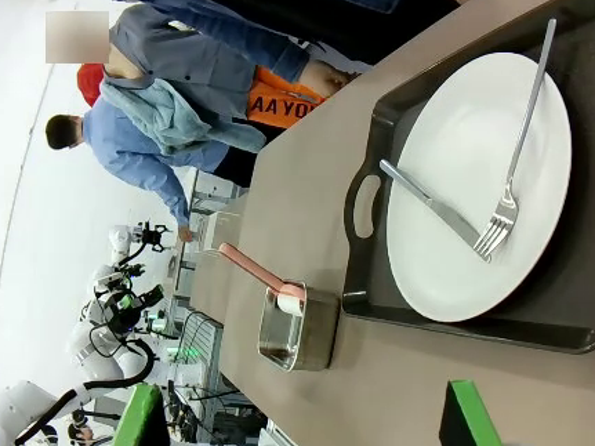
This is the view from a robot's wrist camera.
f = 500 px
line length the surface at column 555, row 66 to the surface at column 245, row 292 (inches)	35.3
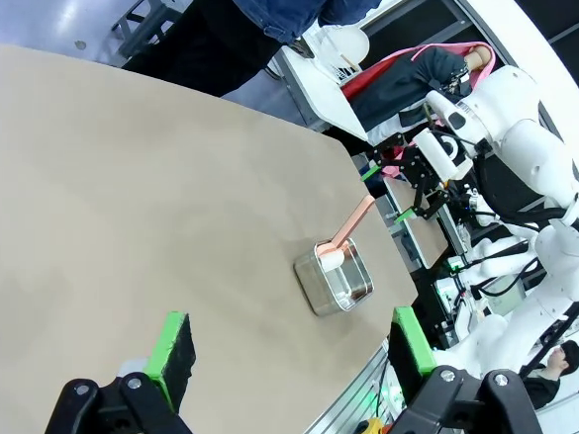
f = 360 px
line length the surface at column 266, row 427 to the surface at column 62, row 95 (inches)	19.3
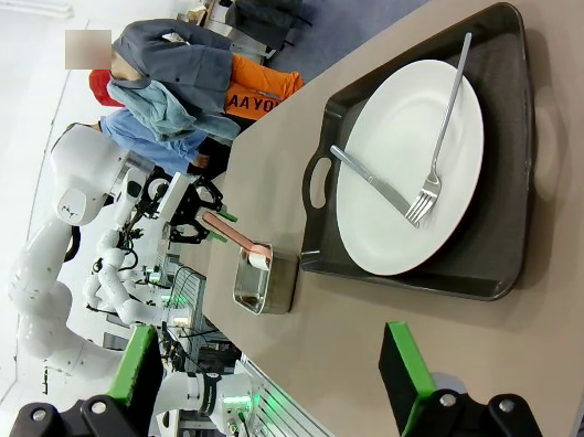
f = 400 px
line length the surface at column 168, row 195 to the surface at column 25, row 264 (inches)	14.7
